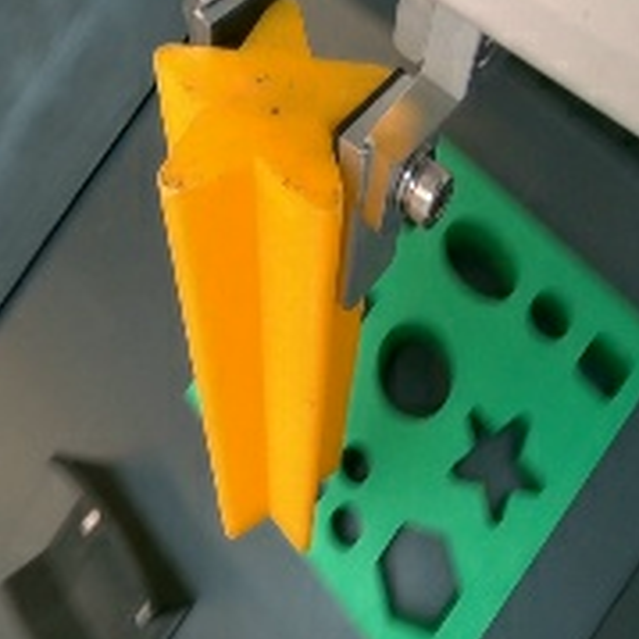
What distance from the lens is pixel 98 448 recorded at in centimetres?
47.2

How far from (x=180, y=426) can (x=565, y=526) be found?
0.974ft

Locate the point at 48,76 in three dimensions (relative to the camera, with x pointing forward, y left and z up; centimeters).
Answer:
(49.0, 24.9, 16.8)

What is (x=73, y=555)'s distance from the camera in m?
0.45

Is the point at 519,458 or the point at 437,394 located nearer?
the point at 519,458

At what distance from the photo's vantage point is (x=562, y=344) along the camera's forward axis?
1.227 ft

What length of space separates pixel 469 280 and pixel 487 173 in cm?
7.1

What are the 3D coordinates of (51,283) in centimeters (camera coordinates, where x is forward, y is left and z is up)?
(51.2, 25.6, 2.6)

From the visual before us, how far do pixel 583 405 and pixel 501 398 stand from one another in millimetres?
49

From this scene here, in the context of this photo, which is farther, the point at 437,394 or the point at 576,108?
the point at 576,108

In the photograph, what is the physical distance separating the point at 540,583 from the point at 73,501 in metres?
0.37

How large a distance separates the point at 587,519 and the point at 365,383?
6.58 inches

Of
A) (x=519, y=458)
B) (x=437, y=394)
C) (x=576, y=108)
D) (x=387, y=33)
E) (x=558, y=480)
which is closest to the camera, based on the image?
(x=558, y=480)

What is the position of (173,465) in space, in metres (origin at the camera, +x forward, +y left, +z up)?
(0.457, 0.123, -0.092)

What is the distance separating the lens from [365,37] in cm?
49.9

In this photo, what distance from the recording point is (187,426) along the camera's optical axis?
1.514 feet

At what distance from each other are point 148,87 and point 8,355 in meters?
0.23

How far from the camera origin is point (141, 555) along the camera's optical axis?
401 millimetres

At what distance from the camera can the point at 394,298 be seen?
0.40 meters

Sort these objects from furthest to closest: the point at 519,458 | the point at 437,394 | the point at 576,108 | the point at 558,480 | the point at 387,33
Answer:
the point at 387,33
the point at 576,108
the point at 437,394
the point at 519,458
the point at 558,480

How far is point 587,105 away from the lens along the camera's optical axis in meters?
0.45

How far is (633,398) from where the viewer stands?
0.36 m

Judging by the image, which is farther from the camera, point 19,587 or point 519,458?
point 19,587
